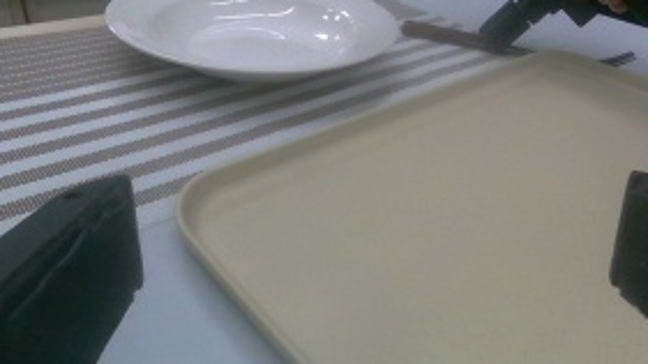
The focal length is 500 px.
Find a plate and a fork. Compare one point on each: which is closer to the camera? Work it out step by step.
Plate: pixel (261, 28), depth ≈ 42.7 cm
Fork: pixel (418, 28), depth ≈ 48.5 cm
Depths: 42.7 < 48.5
Closer to the camera: plate
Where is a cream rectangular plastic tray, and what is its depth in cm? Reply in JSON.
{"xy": [404, 238], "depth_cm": 23.2}
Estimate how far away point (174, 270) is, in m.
0.206
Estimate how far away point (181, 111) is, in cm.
31.4
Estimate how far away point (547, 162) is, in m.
0.298
